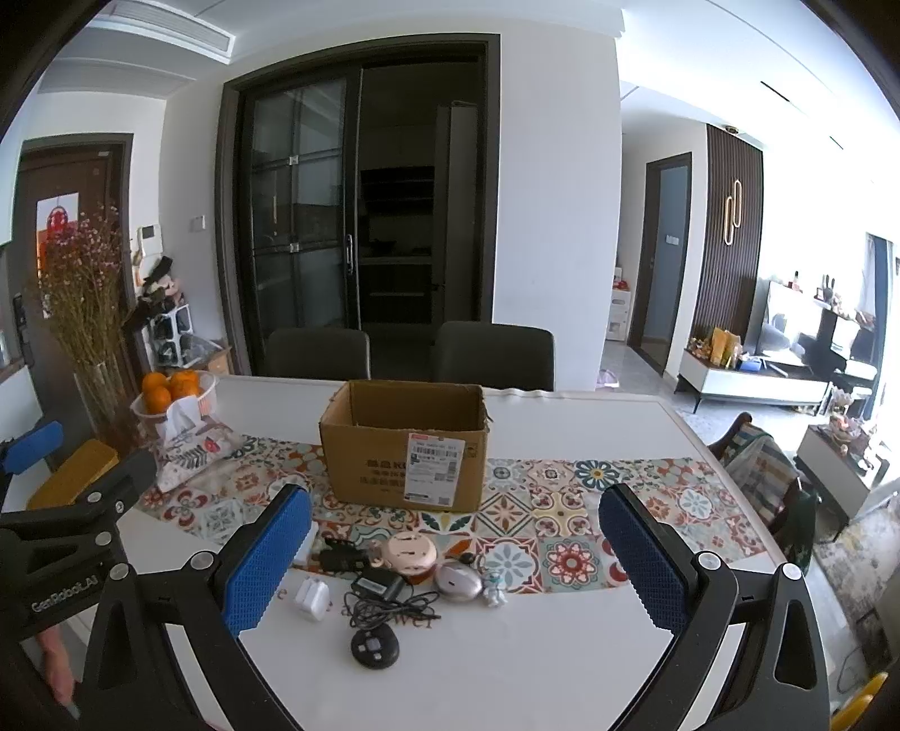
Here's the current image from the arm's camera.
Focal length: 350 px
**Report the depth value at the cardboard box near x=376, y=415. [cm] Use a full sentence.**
Measured from the camera, the cardboard box near x=376, y=415 is 60.9 centimetres away.

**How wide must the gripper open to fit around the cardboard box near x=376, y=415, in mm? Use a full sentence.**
The cardboard box near x=376, y=415 has a width of 232 millimetres.

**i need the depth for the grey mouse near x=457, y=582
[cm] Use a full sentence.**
The depth of the grey mouse near x=457, y=582 is 37.7 centimetres.

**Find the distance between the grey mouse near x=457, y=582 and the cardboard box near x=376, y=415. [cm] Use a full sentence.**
The segment joining the grey mouse near x=457, y=582 and the cardboard box near x=376, y=415 has a length of 33.2 centimetres.

